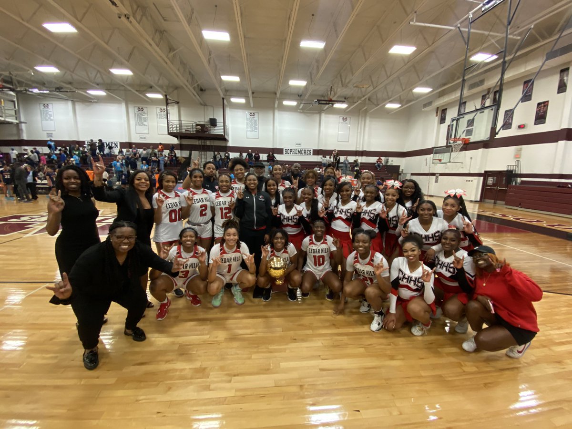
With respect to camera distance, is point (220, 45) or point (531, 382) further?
point (220, 45)

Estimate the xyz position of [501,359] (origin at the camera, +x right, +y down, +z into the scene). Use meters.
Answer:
(2.10, 1.41, 2.41)

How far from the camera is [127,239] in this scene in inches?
84.0

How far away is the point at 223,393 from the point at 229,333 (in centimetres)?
77

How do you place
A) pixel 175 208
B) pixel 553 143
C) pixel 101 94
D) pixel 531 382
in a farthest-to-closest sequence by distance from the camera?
pixel 101 94 → pixel 553 143 → pixel 175 208 → pixel 531 382

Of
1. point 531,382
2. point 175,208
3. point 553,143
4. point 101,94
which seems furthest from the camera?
point 101,94

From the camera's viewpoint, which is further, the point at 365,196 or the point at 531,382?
the point at 365,196

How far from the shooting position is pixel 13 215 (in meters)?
8.64

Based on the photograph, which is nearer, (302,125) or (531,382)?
(531,382)

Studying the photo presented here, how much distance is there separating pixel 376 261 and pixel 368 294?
0.39 m

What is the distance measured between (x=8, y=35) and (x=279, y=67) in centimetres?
1288

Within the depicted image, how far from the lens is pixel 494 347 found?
7.74 feet

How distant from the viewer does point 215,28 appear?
1086cm

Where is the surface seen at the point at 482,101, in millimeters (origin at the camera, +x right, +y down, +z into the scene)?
(11132, -6382, 13969)

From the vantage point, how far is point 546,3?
840 centimetres

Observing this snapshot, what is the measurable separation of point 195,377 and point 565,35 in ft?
55.3

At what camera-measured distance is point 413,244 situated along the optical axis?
8.48 feet

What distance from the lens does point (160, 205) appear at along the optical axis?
10.2 feet

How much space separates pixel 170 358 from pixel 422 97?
19.8 m

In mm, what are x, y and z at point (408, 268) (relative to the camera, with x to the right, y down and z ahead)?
(1359, 594, 2732)

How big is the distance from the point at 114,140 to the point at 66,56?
23.5ft

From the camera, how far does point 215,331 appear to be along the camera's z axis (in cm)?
272

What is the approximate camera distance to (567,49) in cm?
1008
